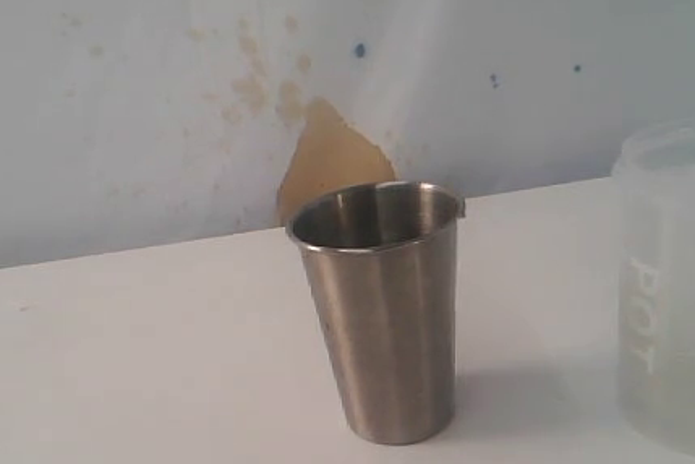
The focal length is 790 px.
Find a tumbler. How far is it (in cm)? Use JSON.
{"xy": [383, 312], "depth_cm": 38.9}
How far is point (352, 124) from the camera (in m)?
0.746
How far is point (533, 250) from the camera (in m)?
0.625
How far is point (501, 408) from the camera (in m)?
0.457
